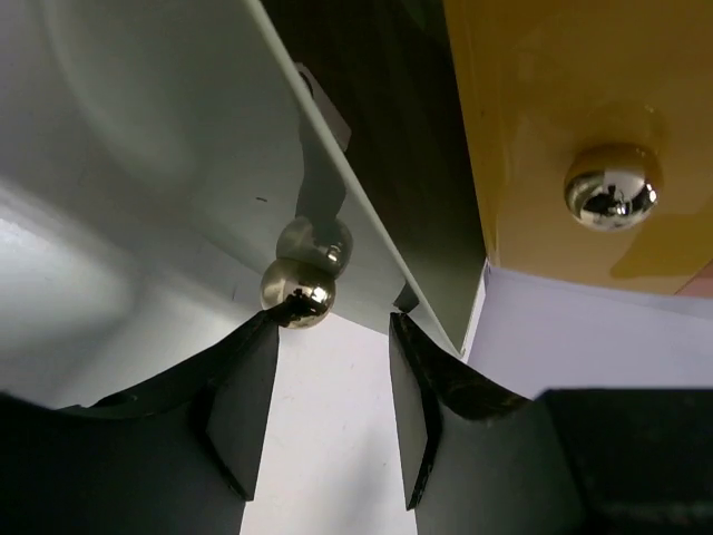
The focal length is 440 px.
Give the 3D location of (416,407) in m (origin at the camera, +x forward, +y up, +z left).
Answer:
(0.092, -0.029, -0.014)

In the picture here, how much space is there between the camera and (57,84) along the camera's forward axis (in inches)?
4.67

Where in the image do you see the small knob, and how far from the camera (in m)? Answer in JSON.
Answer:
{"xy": [298, 297], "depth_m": 0.128}

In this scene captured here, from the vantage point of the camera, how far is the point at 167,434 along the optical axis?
0.063m

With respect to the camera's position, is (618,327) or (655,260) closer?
(655,260)

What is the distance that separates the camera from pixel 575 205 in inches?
4.65

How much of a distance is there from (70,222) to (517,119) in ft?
0.429

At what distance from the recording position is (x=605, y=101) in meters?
0.101

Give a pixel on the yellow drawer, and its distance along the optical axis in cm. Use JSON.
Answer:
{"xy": [535, 100], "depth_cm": 10.7}

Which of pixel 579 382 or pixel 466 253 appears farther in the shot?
pixel 579 382

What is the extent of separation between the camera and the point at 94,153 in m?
0.132

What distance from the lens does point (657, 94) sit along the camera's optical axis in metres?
0.095

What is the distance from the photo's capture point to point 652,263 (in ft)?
0.548

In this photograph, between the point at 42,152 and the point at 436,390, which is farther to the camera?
the point at 42,152

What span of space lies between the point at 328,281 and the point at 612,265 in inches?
4.87

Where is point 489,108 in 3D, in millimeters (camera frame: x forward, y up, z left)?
(114, 43, -37)

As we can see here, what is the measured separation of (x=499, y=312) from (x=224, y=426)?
38.04 inches

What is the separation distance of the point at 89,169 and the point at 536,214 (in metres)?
0.149

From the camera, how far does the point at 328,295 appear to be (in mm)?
132
